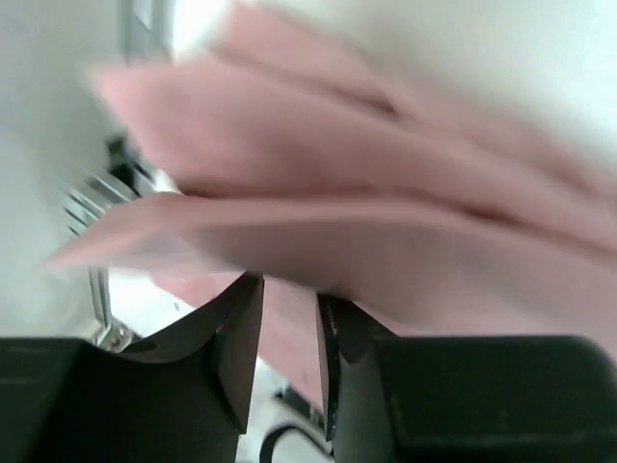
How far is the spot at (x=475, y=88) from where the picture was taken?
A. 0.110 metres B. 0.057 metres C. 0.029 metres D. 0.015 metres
A
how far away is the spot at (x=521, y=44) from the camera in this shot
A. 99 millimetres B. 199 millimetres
A
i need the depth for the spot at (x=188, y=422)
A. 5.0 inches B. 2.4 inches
B
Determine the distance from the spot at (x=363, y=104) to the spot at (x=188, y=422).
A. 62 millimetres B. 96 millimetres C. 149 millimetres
B
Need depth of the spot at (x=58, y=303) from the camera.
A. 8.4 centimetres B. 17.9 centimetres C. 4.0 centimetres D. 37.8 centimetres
D
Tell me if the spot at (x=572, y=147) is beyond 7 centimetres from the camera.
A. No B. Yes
B
